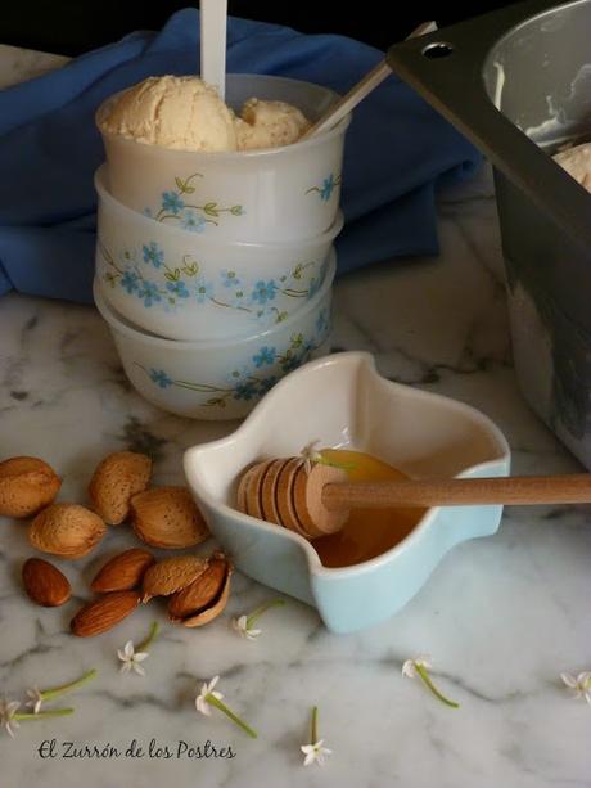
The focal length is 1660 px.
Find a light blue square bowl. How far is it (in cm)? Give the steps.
Position in the image: (374, 432)
Opposite edges: (204, 517), (508, 445)
Size in pixels = sqrt((508 - 204)^2 + (517 - 445)^2) = 312 px
Physical size ≈ 12.3 cm
Depth = focal length * physical size / size in pixels = 1660 * 12.3 / 312 = 65.4 cm
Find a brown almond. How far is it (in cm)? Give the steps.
Position in the image: (167, 518)
Opposite edges: (131, 503), (208, 535)
Size in pixels = sqrt((208 - 131)^2 + (535 - 503)^2) = 83 px
Physical size ≈ 3.3 cm
Depth = focal length * physical size / size in pixels = 1660 * 3.3 / 83 = 66.0 cm
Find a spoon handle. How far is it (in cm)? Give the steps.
Position in the image: (360, 90)
Opposite edges: (302, 138), (433, 22)
Size in pixels = sqrt((433 - 302)^2 + (138 - 22)^2) = 175 px
Physical size ≈ 6.9 cm
Depth = focal length * physical size / size in pixels = 1660 * 6.9 / 175 = 65.5 cm
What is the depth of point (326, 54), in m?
0.85
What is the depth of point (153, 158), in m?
0.64
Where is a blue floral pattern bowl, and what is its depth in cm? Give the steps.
Position in the image: (238, 175)
Opposite edges: (112, 188), (341, 162)
Size in pixels = sqrt((341 - 112)^2 + (188 - 162)^2) = 230 px
Physical size ≈ 9.0 cm
Depth = focal length * physical size / size in pixels = 1660 * 9.0 / 230 = 65.0 cm
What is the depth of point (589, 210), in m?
0.58
